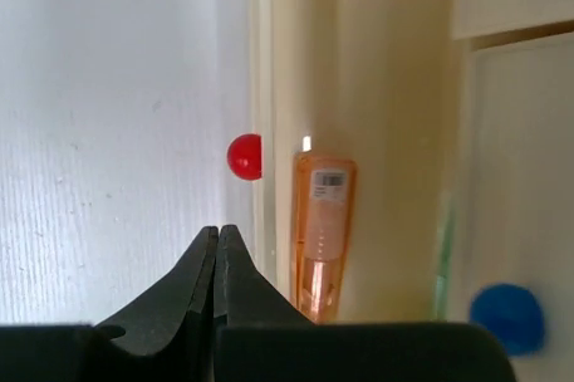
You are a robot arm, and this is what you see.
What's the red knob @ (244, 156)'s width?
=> Just about 15 millimetres.
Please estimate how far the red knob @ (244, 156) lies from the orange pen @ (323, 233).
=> 58 millimetres
